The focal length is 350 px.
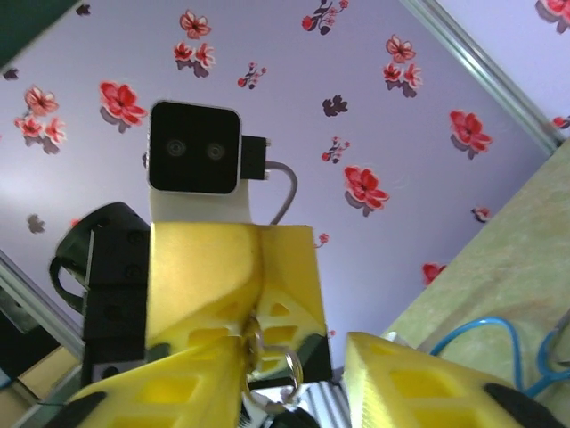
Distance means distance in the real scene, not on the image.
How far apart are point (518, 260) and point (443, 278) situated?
0.157 meters

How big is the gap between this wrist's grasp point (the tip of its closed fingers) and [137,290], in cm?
7.9

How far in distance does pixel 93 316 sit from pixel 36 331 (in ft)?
2.783

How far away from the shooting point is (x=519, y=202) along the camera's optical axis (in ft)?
2.174

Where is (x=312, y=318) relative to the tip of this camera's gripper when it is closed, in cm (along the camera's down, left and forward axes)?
(-0.8, -0.5, 0.0)

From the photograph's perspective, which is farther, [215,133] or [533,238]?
[533,238]

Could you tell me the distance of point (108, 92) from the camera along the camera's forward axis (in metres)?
0.741

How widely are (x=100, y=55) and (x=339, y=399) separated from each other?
85.4 cm

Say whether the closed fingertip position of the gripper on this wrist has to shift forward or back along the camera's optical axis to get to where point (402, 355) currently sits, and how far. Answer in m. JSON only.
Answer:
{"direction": "back", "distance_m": 0.018}

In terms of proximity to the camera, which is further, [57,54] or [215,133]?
[57,54]

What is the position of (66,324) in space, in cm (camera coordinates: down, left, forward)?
(21.9, 44.4, 68.9)

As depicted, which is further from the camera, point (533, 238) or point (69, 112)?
point (69, 112)

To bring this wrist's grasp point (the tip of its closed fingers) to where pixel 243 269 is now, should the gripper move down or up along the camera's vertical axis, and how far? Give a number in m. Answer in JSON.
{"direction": "up", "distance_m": 0.024}

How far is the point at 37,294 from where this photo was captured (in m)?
0.693

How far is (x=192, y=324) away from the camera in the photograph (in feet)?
0.269

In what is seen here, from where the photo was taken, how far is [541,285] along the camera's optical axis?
0.456m

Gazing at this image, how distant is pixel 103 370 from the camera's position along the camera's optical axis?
0.436 ft

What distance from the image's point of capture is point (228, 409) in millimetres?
72

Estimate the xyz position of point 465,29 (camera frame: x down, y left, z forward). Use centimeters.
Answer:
(-40.9, -39.4, 75.9)

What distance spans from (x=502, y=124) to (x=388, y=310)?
50.1cm

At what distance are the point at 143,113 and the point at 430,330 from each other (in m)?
0.704

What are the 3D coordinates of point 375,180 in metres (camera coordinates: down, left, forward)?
(-0.076, -0.195, 0.772)

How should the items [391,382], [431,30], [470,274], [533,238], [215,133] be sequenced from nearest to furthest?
[391,382] → [215,133] → [533,238] → [470,274] → [431,30]

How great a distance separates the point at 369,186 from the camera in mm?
770

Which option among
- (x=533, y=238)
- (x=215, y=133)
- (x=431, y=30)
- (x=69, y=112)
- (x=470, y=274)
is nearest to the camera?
(x=215, y=133)

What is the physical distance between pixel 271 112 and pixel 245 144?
623mm

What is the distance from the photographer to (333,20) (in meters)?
0.784
